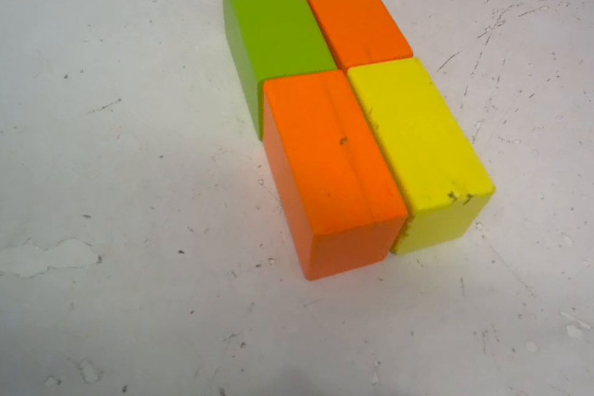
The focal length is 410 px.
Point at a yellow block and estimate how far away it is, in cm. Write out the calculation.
Location: (439, 170)
Edges: (403, 59), (448, 240)
Size in pixels = √((448 − 403)² + (240 − 59)²) = 187 px
Real size ≈ 6.5 cm
Distance from the camera = focal length × real size ÷ size in pixels = 410 × 6.5 ÷ 187 = 14.3 cm
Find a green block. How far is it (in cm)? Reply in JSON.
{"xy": [271, 27], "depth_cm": 15.4}
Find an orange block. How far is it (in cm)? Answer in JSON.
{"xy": [365, 37], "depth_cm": 15.8}
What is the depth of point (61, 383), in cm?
11.9
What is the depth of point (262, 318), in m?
0.134
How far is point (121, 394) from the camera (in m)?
0.119
